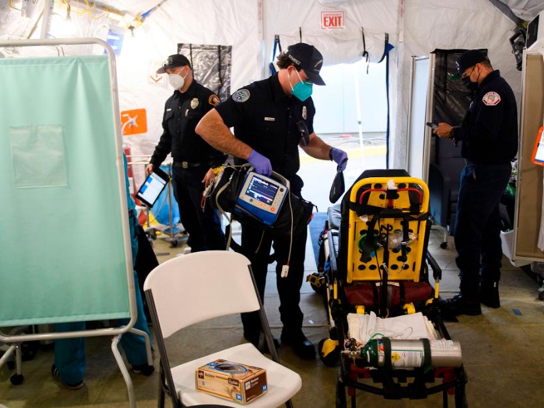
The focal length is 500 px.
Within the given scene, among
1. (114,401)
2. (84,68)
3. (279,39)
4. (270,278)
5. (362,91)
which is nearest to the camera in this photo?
(84,68)

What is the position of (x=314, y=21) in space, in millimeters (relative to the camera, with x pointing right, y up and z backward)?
(470, 1987, -5461)

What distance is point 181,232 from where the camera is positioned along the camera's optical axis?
554 centimetres

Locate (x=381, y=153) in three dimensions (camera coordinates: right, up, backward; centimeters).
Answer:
(276, 128, -1250)

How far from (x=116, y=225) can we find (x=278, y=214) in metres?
0.78

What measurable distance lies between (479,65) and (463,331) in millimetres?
1681

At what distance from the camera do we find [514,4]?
5242mm

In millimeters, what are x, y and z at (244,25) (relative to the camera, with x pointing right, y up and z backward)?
(-288, 1937, -5494)

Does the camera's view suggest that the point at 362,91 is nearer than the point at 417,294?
No

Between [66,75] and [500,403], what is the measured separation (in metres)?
2.38

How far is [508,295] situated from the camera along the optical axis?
3.59 meters

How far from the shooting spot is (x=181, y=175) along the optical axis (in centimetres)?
380

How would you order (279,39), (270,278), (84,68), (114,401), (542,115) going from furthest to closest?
(279,39)
(270,278)
(542,115)
(114,401)
(84,68)

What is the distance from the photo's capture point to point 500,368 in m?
2.62

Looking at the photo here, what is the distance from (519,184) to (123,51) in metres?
4.19

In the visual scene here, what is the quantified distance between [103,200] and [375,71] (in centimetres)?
983

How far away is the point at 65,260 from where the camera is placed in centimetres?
214

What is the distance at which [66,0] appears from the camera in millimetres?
4505

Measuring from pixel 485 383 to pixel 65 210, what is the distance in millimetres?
2148

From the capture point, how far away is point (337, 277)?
261cm

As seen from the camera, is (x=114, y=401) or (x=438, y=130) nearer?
(x=114, y=401)

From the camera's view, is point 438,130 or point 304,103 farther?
point 438,130

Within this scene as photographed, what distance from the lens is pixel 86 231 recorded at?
211cm
